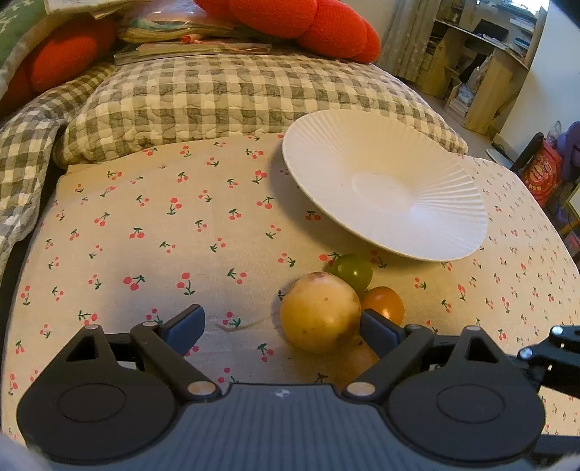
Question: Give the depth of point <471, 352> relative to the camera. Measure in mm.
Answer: The depth is 72 mm.

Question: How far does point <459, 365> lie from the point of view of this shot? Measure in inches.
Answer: 2.3 in from the camera.

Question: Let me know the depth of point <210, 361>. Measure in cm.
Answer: The depth is 15.4 cm.

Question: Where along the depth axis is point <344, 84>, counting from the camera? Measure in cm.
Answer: 30.1 cm or so.

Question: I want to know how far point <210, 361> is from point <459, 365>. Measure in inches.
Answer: approx 5.5 in

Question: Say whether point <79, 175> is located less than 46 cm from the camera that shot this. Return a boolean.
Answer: true

